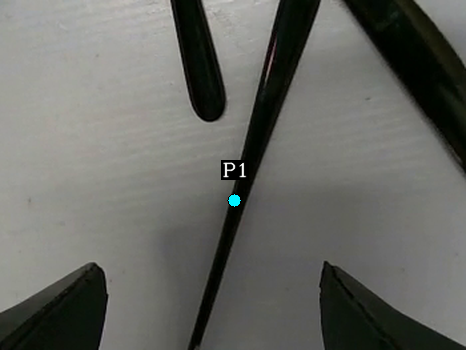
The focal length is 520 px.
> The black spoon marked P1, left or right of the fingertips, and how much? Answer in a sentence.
Lining my fingers up with the black spoon marked P1 takes a sideways move of 0.6 cm right.
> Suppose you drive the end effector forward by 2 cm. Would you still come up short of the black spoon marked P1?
yes
